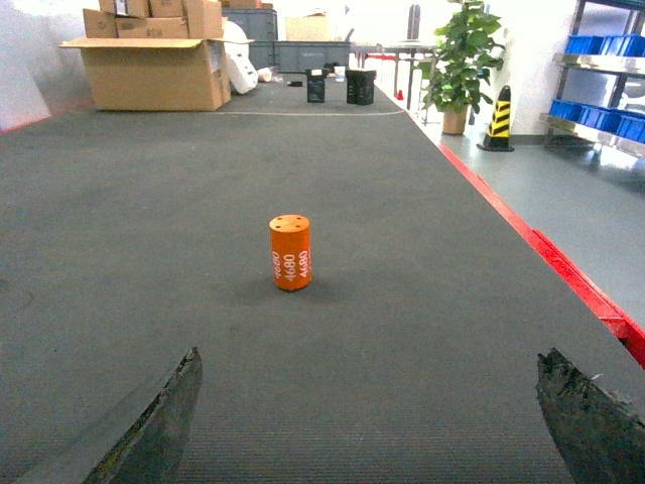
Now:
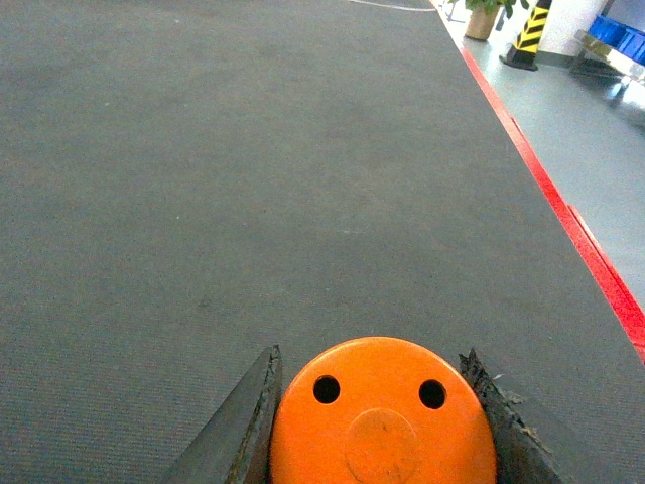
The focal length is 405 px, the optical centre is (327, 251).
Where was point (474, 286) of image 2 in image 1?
[455, 293]
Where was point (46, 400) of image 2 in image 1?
[118, 401]
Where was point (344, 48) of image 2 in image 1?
[330, 147]
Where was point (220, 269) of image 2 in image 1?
[244, 304]
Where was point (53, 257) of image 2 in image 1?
[113, 310]
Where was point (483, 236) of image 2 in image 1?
[460, 259]
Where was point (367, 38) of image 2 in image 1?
[349, 138]
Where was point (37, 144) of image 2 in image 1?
[94, 240]
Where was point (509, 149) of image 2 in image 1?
[478, 198]
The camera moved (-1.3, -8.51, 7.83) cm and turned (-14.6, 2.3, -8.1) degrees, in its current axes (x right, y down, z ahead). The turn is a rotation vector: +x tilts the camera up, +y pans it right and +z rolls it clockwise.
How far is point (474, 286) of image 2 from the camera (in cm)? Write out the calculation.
In image 1: (455, 293)
Lens distortion: small
With the camera's turn undone = (455, 293) rotated by (14.6, -2.3, 8.1) degrees = (438, 206)
Shift in y = 206 - 286 = -80 px
Pixels from centre = 206 - 251 = -45 px
Depth = (focal length * move down - pixels from centre * move ahead) / shift = (405 * (-8.51) - (-45) * 7.83) / (-80) = (-3446.55 - (-352.35)) / (-80) = -3094.2 / (-80) = 38.7 cm
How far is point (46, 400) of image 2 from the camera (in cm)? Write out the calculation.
In image 1: (118, 401)
Lens distortion: small
With the camera's turn undone = (118, 401) rotated by (14.6, -2.3, 8.1) degrees = (97, 263)
Shift in y = 263 - 400 = -137 px
Pixels from centre = 263 - 251 = 12 px
Depth = (focal length * move down - pixels from centre * move ahead) / shift = (405 * (-8.51) - 12 * 7.83) / (-137) = (-3446.55 - 93.96) / (-137) = -3540.51 / (-137) = 25.8 cm
